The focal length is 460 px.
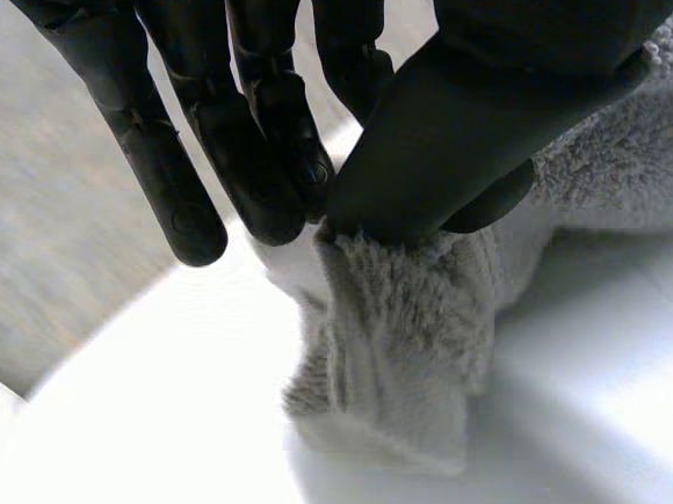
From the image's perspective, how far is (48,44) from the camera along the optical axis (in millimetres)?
504

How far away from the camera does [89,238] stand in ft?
1.84

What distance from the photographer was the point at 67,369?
0.53 m

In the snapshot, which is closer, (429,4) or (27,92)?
(27,92)

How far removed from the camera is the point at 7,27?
19.15 inches

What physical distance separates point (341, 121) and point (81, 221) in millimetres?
373

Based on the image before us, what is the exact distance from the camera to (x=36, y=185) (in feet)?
1.73

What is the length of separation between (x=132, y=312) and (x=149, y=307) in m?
0.04

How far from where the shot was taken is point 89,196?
1.812 ft

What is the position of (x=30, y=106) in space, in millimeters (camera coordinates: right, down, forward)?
(-349, -167, 509)

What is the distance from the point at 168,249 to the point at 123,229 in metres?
0.06

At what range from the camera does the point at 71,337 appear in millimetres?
576

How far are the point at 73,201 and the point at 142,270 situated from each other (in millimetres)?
118

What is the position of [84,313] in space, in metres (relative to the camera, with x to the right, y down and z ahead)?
(-0.324, 0.079, 0.576)

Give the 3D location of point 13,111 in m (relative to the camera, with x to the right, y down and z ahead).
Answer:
(-0.366, -0.159, 0.504)

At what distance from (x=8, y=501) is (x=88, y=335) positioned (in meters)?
0.26

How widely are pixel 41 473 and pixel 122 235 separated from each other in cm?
30.0

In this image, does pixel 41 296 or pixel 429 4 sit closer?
pixel 41 296

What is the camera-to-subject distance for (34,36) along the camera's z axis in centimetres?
49.8

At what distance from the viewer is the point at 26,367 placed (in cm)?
56.1
